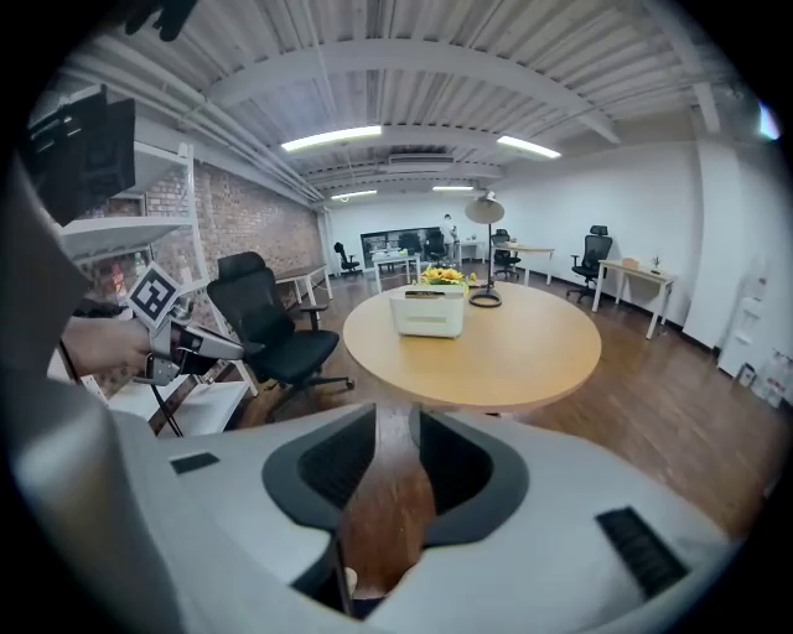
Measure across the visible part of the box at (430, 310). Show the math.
True size: about 19.9 cm
Endpoints: (392, 310), (464, 310)
Size in the image = 464 - 392 = 72 px
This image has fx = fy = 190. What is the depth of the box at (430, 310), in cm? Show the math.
Distance = focal length * true size / size in the image = 190 * 19.9 / 72 = 52.5 cm
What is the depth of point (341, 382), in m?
1.470
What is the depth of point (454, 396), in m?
0.339
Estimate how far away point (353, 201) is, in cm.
524.5
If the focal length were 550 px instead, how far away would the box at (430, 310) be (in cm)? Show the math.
Distance = focal length * true size / size in the image = 550 * 19.9 / 72 = 152.0 cm
